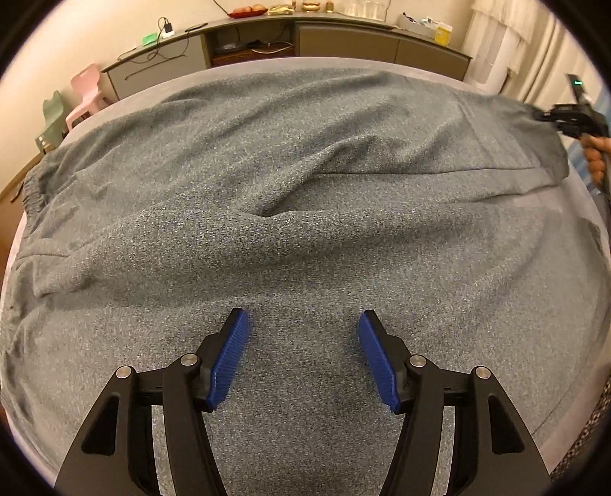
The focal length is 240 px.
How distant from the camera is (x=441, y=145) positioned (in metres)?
0.18

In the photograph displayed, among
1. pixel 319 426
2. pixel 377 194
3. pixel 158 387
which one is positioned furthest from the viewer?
pixel 377 194

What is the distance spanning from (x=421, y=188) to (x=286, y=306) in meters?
0.13

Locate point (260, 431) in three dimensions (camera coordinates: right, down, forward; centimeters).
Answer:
(-2.2, 9.4, 9.9)

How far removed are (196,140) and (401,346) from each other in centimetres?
21.2

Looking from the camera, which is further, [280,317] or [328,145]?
[328,145]

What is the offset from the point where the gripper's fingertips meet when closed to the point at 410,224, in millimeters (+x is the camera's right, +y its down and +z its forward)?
(67, -54, 5)

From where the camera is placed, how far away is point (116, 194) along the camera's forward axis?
158 mm

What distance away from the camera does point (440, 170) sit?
6.58 inches

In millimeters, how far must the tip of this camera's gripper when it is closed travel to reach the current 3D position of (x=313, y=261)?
32

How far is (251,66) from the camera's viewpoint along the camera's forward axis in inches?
12.36

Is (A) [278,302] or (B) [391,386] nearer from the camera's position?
(B) [391,386]

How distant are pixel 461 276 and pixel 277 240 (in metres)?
0.12

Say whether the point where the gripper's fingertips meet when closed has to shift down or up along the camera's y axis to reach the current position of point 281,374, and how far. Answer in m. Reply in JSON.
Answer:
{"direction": "down", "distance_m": 0.027}

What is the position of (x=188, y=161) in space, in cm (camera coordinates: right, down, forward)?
(-9.3, -7.6, 16.8)

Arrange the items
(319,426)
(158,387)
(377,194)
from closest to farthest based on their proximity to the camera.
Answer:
(158,387)
(319,426)
(377,194)

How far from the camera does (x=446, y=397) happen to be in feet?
0.20

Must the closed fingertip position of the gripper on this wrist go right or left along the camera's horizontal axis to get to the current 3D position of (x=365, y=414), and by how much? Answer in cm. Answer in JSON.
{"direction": "right", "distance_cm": 3.5}

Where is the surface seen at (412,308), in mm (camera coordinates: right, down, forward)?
(62, 30, 122)

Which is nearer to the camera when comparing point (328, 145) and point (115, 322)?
point (115, 322)

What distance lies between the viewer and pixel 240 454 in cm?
9.1

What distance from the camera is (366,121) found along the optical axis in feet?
0.60

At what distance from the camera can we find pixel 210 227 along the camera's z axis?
0.390 feet

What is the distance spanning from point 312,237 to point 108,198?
0.19 metres

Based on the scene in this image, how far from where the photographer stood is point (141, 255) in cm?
11.3

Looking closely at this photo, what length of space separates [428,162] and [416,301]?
119 millimetres

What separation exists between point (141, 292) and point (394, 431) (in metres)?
0.17
